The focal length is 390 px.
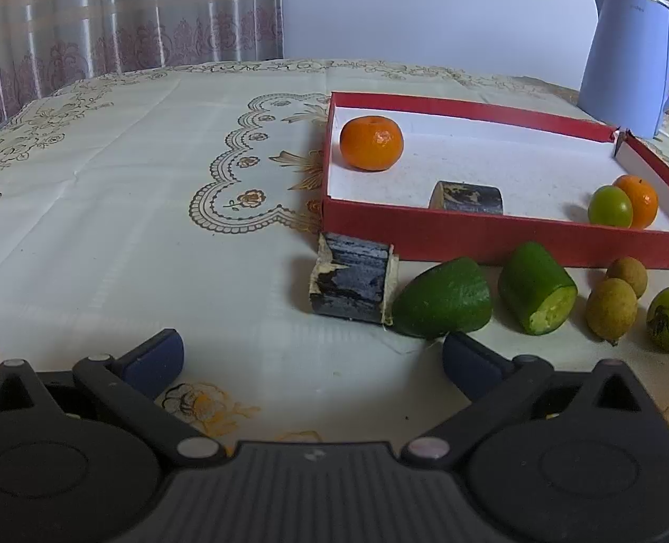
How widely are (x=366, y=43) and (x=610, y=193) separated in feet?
3.564

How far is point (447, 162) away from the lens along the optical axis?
286mm

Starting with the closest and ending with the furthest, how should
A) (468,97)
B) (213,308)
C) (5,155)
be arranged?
1. (213,308)
2. (5,155)
3. (468,97)

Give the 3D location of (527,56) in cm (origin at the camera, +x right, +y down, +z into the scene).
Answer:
(57.4, -61.2, 92.6)

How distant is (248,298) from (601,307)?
166 mm

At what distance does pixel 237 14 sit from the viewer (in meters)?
0.999

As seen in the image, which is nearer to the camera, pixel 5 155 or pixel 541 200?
pixel 541 200

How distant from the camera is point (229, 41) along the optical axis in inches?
40.61

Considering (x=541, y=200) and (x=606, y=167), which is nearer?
(x=541, y=200)

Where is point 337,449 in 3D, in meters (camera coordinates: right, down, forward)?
(0.001, 0.031, 0.063)

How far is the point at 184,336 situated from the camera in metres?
0.156

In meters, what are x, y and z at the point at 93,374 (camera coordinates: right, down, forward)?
(-0.058, 0.026, 0.081)

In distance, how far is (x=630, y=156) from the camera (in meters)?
0.307

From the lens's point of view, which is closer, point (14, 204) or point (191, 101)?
point (14, 204)

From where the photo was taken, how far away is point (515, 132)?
325mm

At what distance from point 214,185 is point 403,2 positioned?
1.055 meters

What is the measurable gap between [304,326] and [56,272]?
0.141m

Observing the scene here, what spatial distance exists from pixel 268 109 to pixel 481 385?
355 millimetres

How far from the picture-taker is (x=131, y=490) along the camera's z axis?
1.86 inches

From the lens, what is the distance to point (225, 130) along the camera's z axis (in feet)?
1.084

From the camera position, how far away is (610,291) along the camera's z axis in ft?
0.506

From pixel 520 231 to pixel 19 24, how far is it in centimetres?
89.8

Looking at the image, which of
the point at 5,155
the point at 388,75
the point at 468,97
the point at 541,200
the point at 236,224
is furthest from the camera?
the point at 388,75
